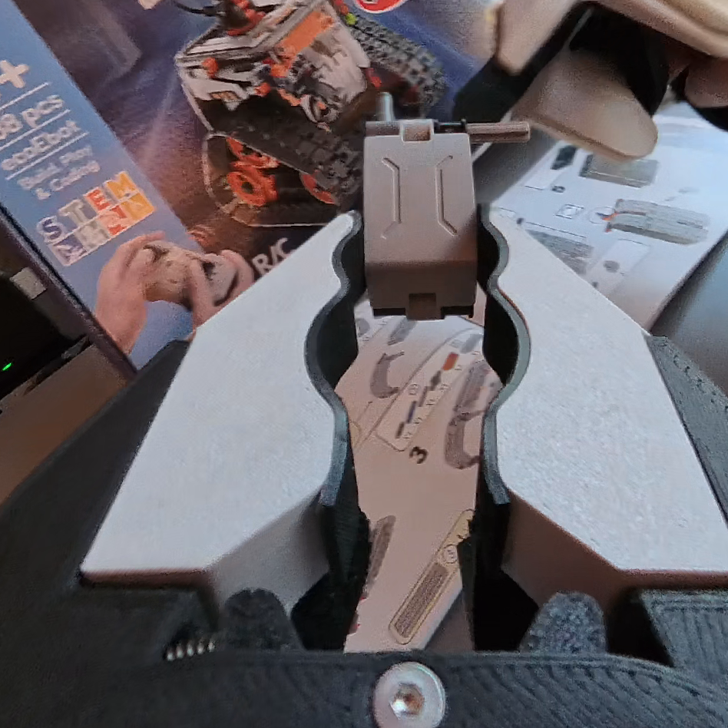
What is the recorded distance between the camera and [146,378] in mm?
93

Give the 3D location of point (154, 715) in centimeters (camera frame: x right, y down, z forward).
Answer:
(-1.6, 2.7, 5.6)

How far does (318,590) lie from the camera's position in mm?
231

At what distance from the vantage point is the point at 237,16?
0.984 feet

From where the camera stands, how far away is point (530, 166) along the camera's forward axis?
354 mm

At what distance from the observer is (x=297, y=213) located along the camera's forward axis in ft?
1.052

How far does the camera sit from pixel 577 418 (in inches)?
3.16

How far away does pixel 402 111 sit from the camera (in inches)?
12.77

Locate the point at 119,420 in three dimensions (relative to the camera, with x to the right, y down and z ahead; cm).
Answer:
(-3.1, 0.6, 8.7)

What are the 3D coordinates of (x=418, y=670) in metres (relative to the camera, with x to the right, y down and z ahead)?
(0.005, 0.025, 0.057)

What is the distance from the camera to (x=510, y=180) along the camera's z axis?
35.2cm

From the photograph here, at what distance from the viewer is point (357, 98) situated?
0.318m
